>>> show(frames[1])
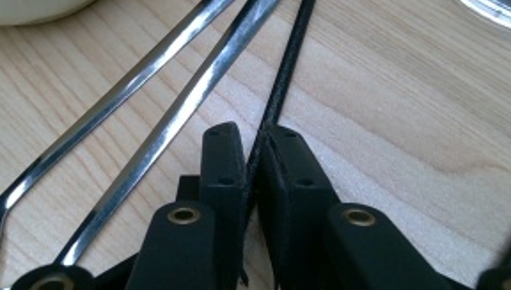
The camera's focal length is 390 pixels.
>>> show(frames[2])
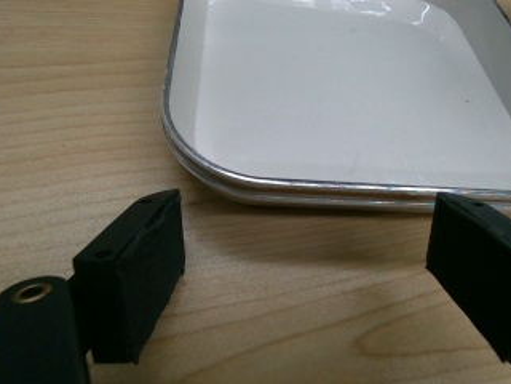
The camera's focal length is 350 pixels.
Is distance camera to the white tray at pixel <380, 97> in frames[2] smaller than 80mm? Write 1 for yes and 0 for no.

0

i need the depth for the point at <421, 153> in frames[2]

132mm

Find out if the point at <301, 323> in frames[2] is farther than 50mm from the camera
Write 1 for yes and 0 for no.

1

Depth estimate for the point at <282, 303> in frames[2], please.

102mm

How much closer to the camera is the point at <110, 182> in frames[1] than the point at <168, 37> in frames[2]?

47mm

